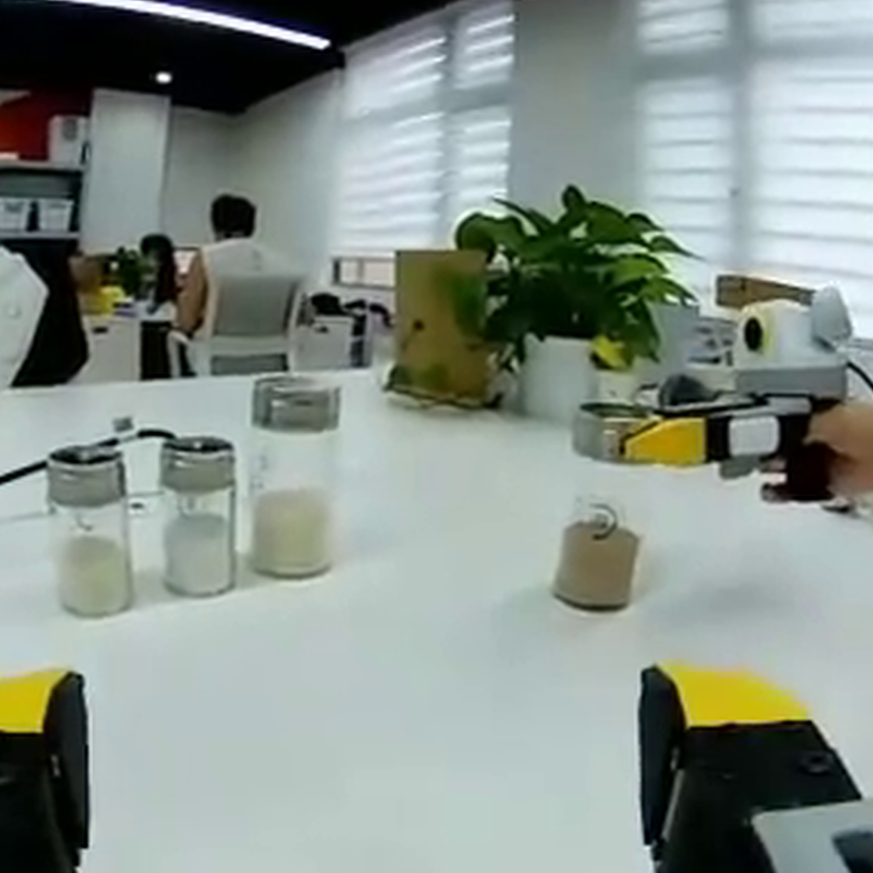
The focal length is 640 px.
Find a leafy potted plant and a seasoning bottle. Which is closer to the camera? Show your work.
Leafy potted plant: pixel (575, 279), depth ≈ 87.7 cm
Seasoning bottle: pixel (297, 410), depth ≈ 38.2 cm
Depths: 38.2 < 87.7
Closer: seasoning bottle
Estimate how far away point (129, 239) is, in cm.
487.3
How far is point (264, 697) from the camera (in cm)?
27.1
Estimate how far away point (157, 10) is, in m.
3.112
